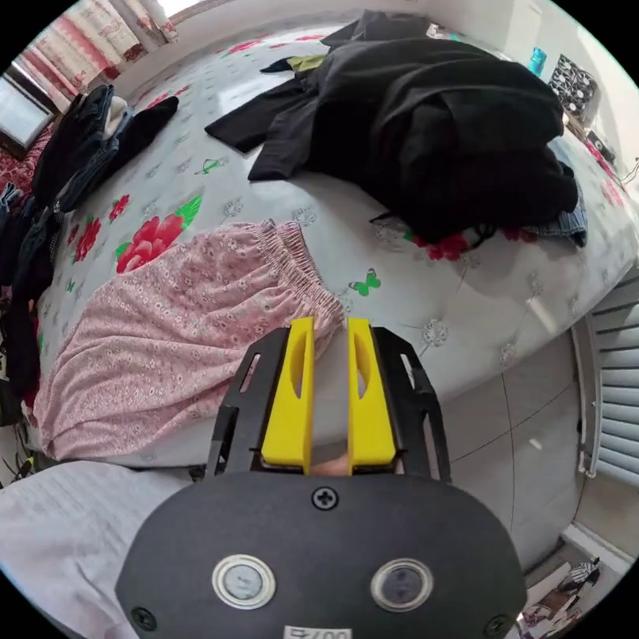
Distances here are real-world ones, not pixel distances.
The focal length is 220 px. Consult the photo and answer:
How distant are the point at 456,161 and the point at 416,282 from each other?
0.493 feet

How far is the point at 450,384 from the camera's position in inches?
9.56

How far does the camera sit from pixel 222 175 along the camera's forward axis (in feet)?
1.127

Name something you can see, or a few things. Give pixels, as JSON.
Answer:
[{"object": "pants", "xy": [173, 334]}, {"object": "gathered elastic waistband", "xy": [308, 286]}, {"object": "radiator", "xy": [625, 382]}]

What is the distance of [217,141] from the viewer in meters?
0.372

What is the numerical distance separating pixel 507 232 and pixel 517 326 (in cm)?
14.7

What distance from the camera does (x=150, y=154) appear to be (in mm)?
421

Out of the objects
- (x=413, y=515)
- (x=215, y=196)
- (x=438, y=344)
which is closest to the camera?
(x=413, y=515)

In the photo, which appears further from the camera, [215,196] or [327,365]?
[215,196]

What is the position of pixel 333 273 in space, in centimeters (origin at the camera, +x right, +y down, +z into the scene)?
(1.8, -5.9, 28.0)

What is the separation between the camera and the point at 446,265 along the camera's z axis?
0.266m

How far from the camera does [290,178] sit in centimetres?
31.7

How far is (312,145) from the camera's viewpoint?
23.6 cm

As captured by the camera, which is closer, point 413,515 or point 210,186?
point 413,515

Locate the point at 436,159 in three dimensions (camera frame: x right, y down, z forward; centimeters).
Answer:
(10.6, -14.4, 15.5)

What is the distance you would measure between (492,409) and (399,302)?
1.123 meters

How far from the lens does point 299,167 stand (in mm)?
289

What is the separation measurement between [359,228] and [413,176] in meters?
0.114
